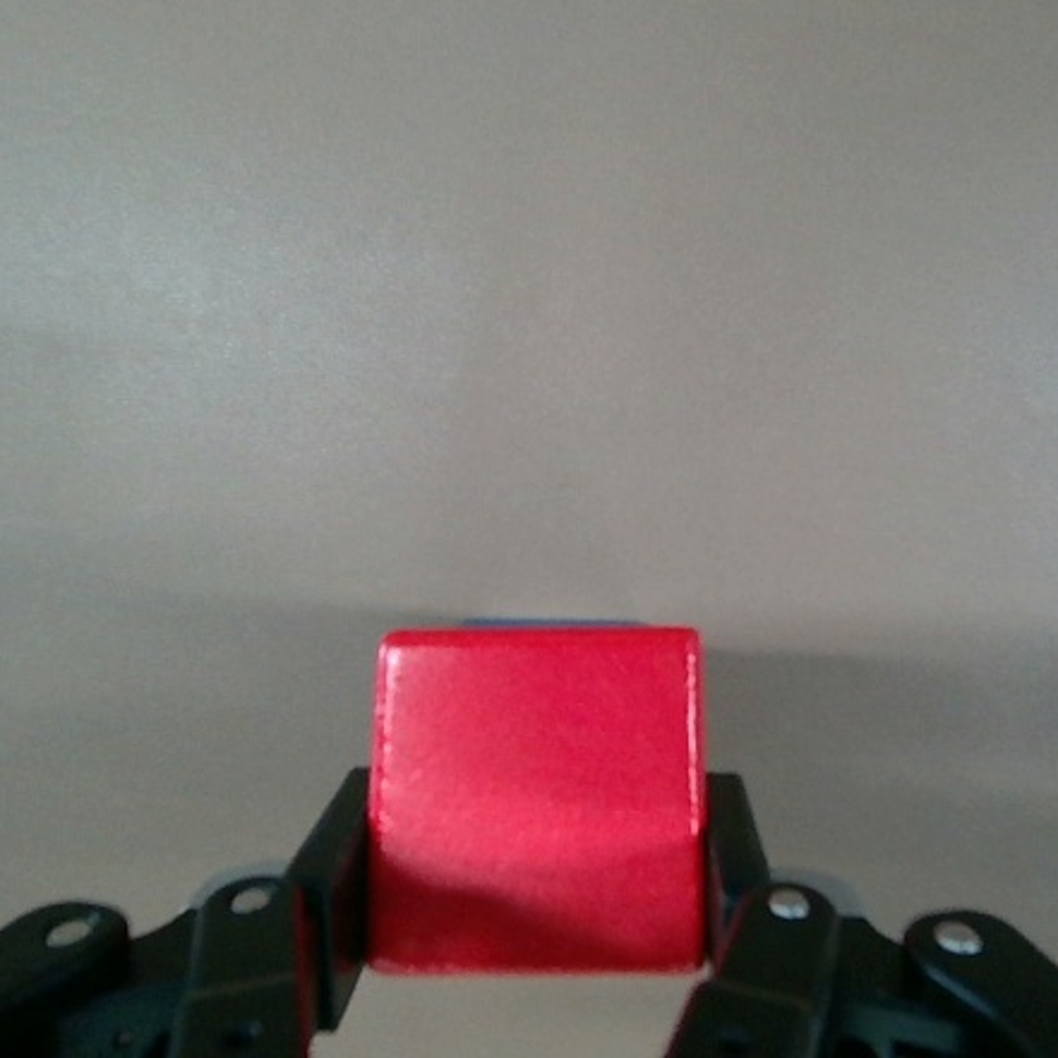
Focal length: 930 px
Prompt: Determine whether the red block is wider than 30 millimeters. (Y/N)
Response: Y.

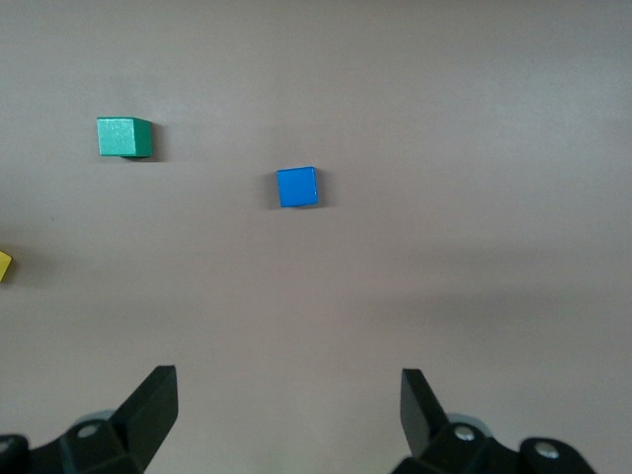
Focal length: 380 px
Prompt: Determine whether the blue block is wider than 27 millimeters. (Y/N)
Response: Y.

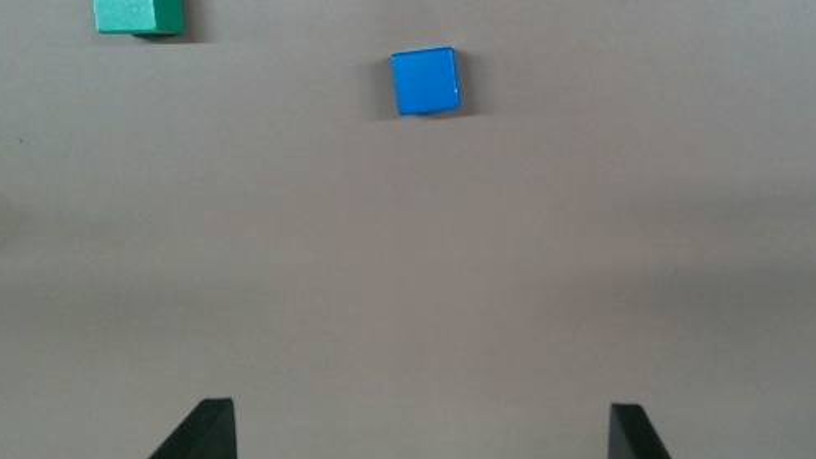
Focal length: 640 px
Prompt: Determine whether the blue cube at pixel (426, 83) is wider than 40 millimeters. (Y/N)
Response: Y.

